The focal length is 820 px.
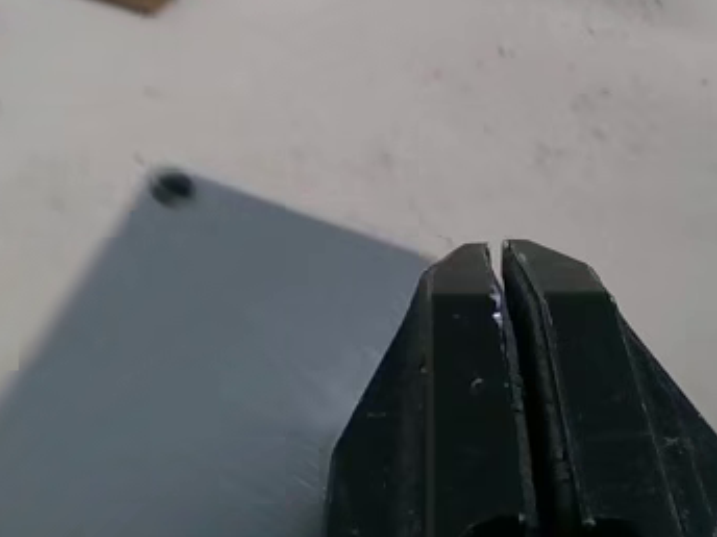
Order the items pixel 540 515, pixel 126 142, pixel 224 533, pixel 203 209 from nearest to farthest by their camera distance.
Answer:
pixel 540 515 → pixel 224 533 → pixel 203 209 → pixel 126 142

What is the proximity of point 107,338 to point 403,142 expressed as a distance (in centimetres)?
12.5

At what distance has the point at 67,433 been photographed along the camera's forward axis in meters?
0.115

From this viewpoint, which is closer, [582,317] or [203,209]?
[582,317]

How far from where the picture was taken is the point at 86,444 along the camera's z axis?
114 mm

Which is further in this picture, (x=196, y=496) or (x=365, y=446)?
(x=196, y=496)

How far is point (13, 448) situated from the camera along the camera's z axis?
11.3 cm

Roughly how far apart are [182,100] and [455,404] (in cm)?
18.0

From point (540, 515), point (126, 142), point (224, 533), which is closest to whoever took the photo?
point (540, 515)

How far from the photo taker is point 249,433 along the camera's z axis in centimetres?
11.8

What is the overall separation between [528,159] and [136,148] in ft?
0.352

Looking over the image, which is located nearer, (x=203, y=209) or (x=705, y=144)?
(x=203, y=209)

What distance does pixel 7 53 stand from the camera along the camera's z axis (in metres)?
0.229

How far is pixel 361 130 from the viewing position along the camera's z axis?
23.0cm

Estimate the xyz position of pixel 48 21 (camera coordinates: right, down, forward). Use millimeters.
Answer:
(-89, -71, 238)

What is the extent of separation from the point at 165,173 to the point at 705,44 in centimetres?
21.6

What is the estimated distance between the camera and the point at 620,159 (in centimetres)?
23.7

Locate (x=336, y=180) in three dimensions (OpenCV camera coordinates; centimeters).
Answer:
(-0.5, -2.4, 21.7)

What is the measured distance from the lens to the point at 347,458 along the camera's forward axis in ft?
0.220

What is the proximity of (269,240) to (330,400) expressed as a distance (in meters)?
0.030

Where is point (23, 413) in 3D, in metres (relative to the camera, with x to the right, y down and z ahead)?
(-0.045, 0.019, 0.116)

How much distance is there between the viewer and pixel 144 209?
0.138 metres
